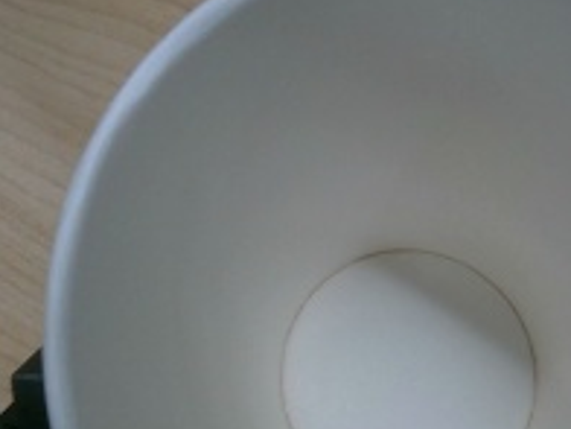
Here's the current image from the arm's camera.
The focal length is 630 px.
Can you tell me which is farther away, the point at [77, 65] or the point at [321, 427]?
[A] the point at [321, 427]
[B] the point at [77, 65]

[B]

Length of the straight line joining the point at [77, 65] and the point at [342, 261]?
[A] 101 mm
[B] 59 mm

[A]

Given 85 mm, is the point at [342, 261] nearer the camera than that?
[A] Yes
[B] No

[B]

How far does the point at [511, 205] lie from the point of view of this shot?
[A] 43 mm
[B] 94 mm
[C] 63 mm
[D] 138 mm

[B]

